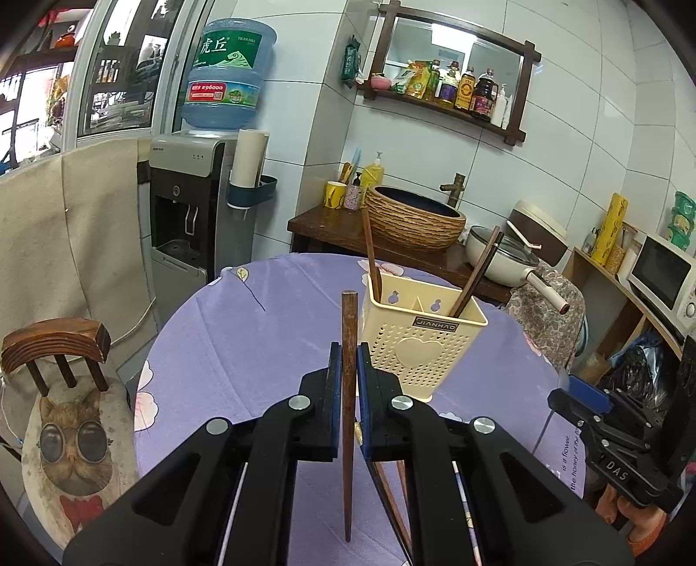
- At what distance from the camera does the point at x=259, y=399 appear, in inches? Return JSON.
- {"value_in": 11.7}
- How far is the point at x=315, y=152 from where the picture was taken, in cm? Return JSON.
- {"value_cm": 87.9}
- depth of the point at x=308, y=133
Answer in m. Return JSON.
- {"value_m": 0.788}
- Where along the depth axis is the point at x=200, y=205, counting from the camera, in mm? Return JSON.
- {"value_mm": 683}
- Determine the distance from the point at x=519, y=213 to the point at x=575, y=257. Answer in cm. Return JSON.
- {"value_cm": 51.2}
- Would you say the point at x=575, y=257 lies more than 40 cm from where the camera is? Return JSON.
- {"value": true}
